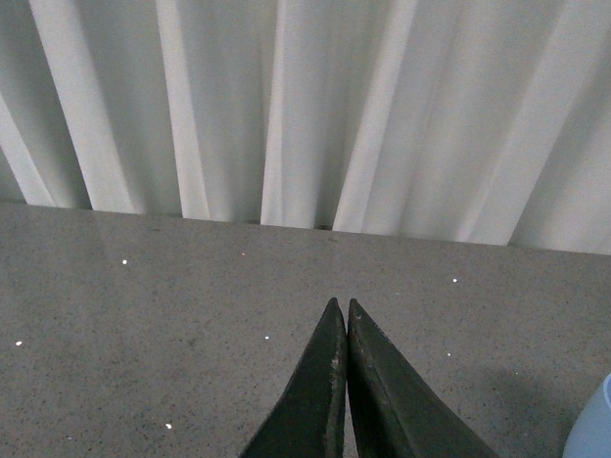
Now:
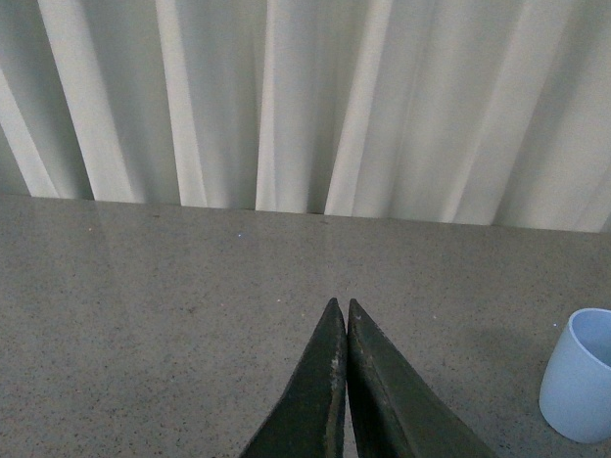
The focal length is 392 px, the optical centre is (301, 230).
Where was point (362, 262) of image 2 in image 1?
[372, 287]
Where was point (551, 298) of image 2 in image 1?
[573, 334]
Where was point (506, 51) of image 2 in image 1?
[536, 65]
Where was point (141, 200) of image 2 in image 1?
[141, 211]
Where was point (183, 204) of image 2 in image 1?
[185, 216]
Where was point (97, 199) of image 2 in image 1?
[95, 209]
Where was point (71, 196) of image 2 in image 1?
[69, 205]
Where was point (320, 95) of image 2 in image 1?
[331, 107]
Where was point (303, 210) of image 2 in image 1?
[310, 226]
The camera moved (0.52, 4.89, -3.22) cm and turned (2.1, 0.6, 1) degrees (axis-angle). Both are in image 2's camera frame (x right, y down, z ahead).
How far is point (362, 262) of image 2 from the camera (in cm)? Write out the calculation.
In image 1: (372, 287)
Lens distortion: small
With the camera's turn undone = (372, 287) rotated by (-2.1, -0.6, -1) degrees = (369, 300)
Disparity in y = 300 - 262 = 38 px
Pixels from centre = 300 - 230 = 70 px
Depth = (focal length × move down - pixels from centre × move ahead) / disparity = (392 × 4.89 - 70 × (-3.22)) / 38 = (1916.88 - (-225.4)) / 38 = 2142.28 / 38 = 56.4 cm
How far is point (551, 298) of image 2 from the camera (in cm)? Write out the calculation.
In image 1: (573, 334)
Lens distortion: small
With the camera's turn undone = (573, 334) rotated by (-2.1, -0.6, -1) degrees = (572, 344)
Disparity in y = 344 - 298 = 46 px
Pixels from centre = 344 - 230 = 114 px
Depth = (focal length × move down - pixels from centre × move ahead) / disparity = (392 × 4.89 - 114 × (-3.22)) / 46 = (1916.88 - (-367.08)) / 46 = 2283.96 / 46 = 49.7 cm
